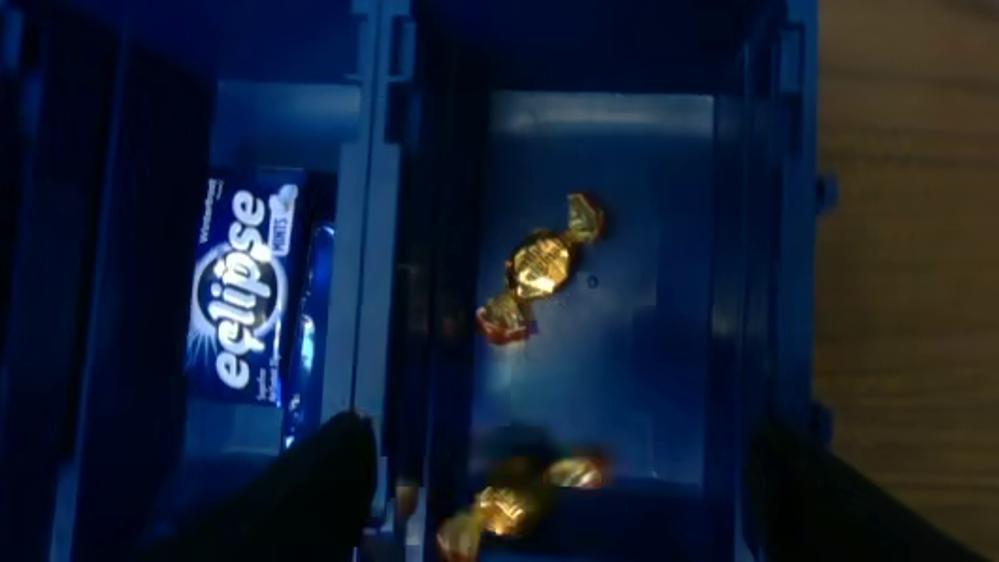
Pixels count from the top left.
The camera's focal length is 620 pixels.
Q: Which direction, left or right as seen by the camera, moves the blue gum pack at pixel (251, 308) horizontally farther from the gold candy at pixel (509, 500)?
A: left
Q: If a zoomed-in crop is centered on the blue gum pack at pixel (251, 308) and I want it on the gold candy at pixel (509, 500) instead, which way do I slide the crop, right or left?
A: right
